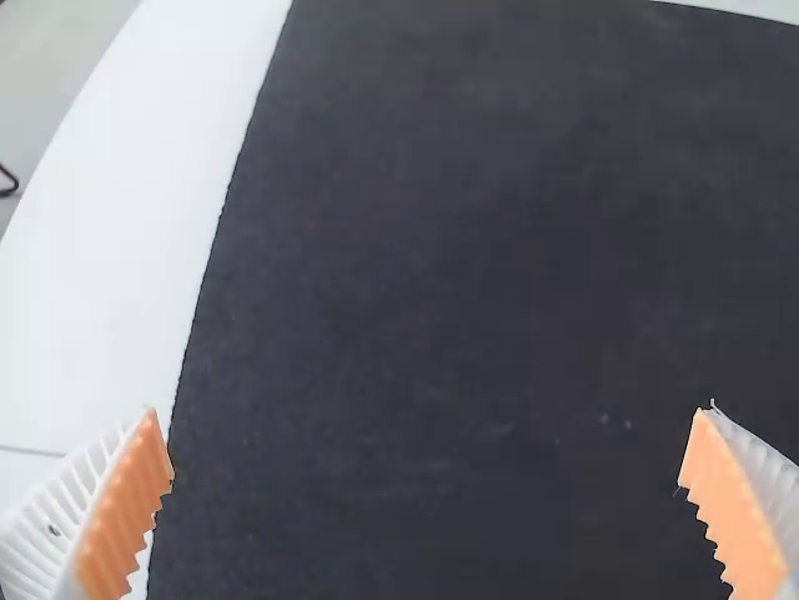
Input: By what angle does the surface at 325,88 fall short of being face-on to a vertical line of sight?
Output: 0°
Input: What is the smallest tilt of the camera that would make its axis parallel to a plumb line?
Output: 39°
